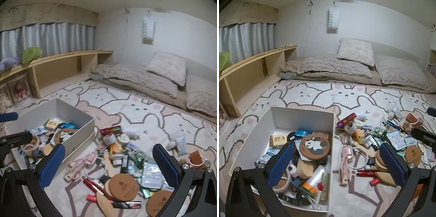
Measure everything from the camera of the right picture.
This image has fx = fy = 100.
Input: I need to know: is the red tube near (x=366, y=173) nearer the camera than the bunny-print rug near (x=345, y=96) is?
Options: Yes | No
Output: Yes
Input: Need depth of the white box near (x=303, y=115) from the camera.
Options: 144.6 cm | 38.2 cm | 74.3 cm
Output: 38.2 cm
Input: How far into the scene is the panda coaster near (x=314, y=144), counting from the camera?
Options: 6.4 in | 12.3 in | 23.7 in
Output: 12.3 in
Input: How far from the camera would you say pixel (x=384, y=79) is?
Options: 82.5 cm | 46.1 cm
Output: 82.5 cm
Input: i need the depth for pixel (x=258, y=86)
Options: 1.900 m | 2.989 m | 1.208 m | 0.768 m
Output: 0.768 m
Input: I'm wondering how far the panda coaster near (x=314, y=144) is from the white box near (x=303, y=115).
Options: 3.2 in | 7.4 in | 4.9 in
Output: 4.9 in
